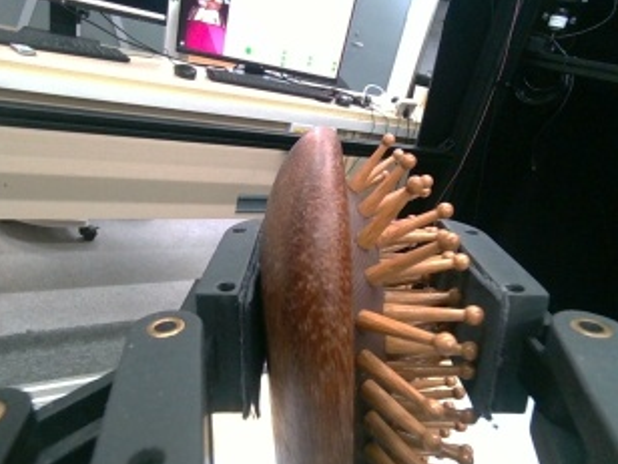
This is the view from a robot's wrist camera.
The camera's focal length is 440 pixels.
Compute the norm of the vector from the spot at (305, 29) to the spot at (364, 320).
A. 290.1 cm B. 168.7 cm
B
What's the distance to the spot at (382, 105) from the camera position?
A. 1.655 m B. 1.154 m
A
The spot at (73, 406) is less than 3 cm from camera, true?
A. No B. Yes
A
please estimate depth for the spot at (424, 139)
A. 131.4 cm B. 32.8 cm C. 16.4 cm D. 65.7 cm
A
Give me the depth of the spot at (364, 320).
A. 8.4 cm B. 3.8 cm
A
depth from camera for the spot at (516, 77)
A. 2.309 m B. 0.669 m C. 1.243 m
C
